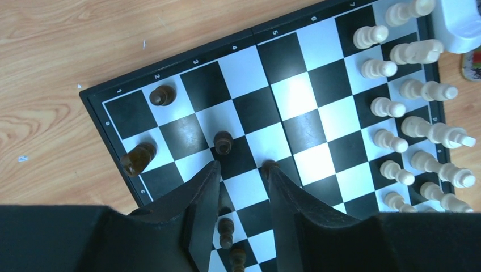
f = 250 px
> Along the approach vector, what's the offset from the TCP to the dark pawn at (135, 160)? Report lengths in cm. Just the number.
1.5
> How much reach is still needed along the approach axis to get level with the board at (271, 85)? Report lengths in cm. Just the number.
7.7
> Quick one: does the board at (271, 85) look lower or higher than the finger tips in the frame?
higher
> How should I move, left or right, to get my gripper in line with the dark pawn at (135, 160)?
left
